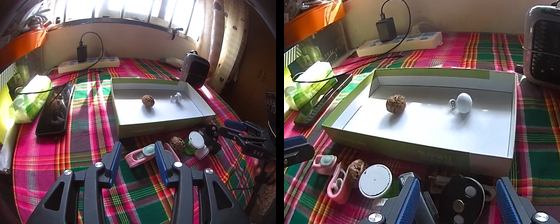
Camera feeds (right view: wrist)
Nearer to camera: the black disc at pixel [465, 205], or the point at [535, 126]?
That would be the black disc at pixel [465, 205].
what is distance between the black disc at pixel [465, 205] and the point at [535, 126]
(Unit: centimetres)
13.9 cm
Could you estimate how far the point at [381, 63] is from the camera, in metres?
It's 0.455 m away.
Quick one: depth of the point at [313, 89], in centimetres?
Maybe 39.4 cm.
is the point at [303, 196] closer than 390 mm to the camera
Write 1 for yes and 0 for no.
1
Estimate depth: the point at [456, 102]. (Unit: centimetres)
It's 23.2 cm away.
